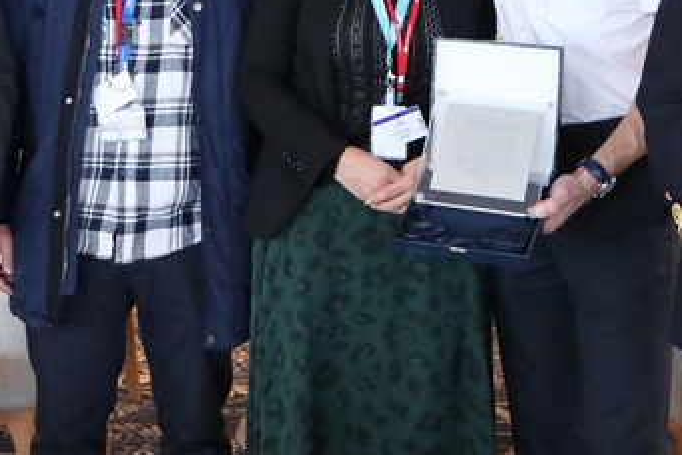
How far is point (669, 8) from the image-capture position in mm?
2179

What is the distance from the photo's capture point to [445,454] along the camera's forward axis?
2.88m

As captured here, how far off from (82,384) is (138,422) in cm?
186

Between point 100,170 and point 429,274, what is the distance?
0.69 meters

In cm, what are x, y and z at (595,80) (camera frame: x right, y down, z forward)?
(47, -27, 253)

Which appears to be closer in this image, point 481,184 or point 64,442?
point 481,184

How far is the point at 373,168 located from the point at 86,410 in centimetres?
82

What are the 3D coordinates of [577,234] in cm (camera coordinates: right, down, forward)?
(43, 1, 254)

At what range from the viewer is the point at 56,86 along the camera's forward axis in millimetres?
2766

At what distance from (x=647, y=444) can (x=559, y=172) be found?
51cm

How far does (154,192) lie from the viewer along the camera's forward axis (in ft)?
9.26

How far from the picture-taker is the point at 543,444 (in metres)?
2.75

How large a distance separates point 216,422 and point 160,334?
0.75ft

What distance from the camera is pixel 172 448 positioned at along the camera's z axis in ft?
9.76

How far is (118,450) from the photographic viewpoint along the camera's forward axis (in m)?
4.47

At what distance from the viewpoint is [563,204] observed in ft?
7.98

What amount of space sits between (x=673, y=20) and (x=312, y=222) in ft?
2.86

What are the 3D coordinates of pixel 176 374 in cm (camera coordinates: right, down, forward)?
(-34, 30, 292)

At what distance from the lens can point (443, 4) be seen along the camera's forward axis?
267 cm
